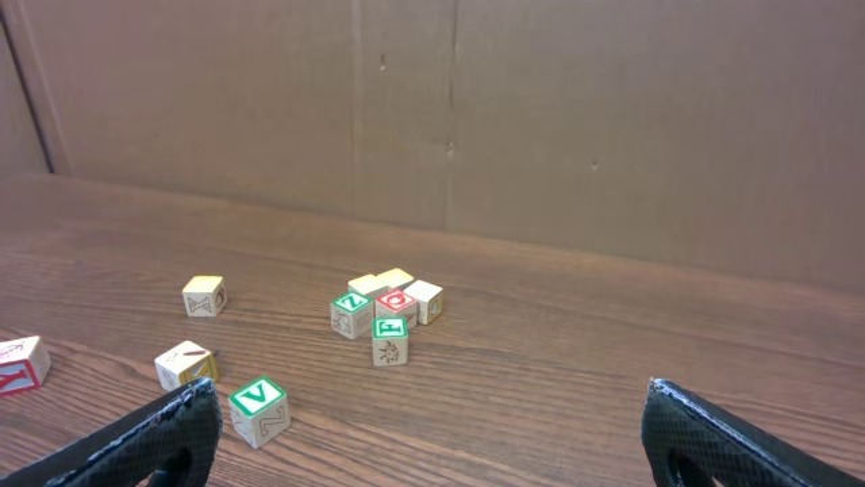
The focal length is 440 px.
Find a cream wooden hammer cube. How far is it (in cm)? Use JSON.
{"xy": [206, 296], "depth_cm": 43.3}
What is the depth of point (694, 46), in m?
0.48
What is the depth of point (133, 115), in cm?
77.2
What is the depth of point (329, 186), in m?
0.69
